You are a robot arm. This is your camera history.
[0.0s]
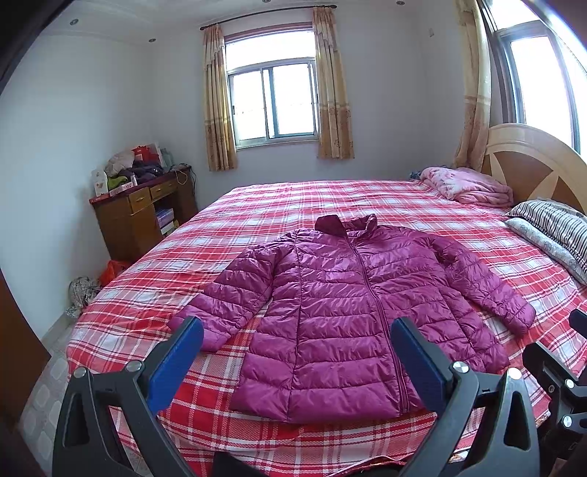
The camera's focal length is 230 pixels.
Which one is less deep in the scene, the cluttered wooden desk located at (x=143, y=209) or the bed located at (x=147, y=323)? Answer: the bed
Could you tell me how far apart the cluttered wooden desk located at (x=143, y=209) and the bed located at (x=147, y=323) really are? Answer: approximately 1.72 m
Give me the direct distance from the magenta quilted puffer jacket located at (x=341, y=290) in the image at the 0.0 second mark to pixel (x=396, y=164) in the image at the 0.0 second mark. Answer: approximately 2.24 m
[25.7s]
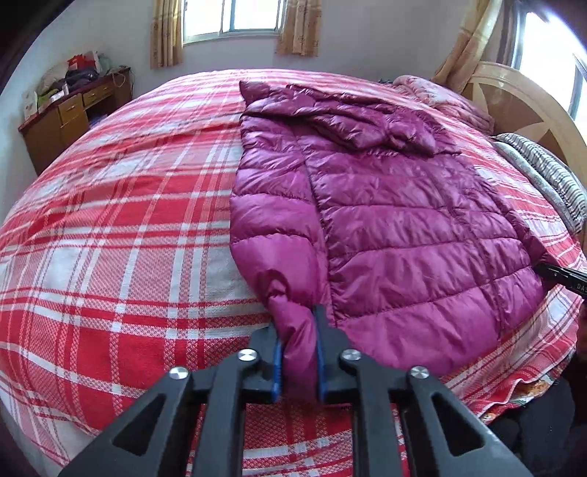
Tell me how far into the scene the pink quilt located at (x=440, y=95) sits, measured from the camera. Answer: approximately 0.75 m
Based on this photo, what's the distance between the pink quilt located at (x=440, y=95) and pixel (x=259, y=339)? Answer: approximately 1.28 m
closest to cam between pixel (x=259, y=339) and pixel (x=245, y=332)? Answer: pixel (x=259, y=339)
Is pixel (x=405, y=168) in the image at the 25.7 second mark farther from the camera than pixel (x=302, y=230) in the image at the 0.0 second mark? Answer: no
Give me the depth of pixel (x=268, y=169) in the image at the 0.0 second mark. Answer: approximately 2.37 m
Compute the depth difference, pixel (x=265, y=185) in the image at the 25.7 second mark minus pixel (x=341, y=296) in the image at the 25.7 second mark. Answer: approximately 0.04 m
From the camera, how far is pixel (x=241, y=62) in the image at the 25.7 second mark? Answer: approximately 1.41 m
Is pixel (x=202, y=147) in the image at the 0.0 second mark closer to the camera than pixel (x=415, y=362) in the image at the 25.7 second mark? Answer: no
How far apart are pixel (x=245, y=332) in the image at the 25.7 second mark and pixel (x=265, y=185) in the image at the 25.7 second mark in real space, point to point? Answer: approximately 0.11 m
